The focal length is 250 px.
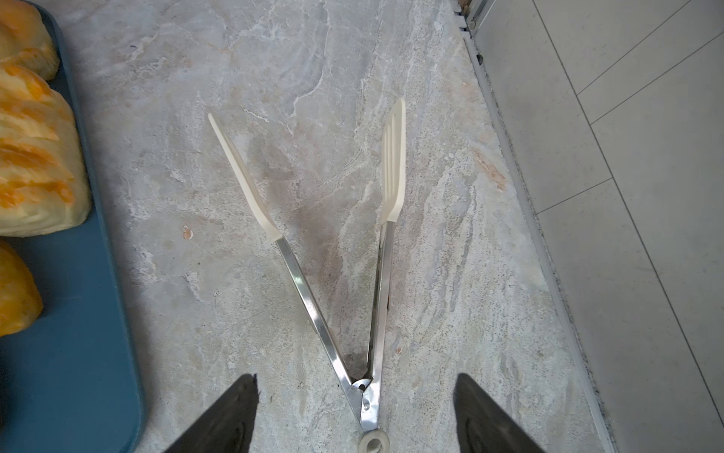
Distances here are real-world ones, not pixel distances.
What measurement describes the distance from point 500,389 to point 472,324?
5.5 cm

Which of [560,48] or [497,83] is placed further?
[497,83]

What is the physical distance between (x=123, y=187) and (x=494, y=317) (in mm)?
347

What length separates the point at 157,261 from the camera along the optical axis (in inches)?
7.96

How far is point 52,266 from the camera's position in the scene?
0.183 m

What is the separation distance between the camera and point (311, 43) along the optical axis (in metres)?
0.295

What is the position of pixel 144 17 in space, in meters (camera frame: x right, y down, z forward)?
(-0.210, -0.220, 0.263)

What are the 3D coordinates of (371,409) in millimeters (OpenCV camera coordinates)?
(18, 119, 197)

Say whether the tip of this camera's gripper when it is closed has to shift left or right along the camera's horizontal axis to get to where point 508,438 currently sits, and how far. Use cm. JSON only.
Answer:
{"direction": "right", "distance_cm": 4.2}

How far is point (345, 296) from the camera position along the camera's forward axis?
0.222 meters

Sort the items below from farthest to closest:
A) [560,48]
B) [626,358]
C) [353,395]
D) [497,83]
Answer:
[497,83] > [560,48] > [626,358] > [353,395]

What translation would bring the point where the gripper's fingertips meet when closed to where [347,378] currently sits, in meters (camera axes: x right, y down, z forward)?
(0.000, 0.041, 0.091)

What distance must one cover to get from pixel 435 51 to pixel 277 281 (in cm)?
33.5

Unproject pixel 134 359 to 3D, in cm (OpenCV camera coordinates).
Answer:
(-14.6, 7.3, 17.3)

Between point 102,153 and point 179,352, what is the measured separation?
0.567 ft

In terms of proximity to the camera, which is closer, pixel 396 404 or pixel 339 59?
pixel 396 404

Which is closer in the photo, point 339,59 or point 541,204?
point 339,59

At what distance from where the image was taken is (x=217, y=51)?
0.268m

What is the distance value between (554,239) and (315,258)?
1.009 ft

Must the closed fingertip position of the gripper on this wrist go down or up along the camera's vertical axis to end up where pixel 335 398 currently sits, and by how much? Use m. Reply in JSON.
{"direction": "down", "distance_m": 0.062}

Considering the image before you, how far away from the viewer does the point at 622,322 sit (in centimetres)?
26.3

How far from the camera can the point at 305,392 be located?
0.197m

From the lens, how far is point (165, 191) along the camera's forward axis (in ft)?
0.716

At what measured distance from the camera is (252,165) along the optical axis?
24.0 cm

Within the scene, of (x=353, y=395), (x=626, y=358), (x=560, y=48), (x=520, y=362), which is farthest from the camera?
(x=560, y=48)

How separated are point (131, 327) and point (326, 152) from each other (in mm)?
211

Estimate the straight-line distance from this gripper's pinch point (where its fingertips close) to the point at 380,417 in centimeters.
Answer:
13.5
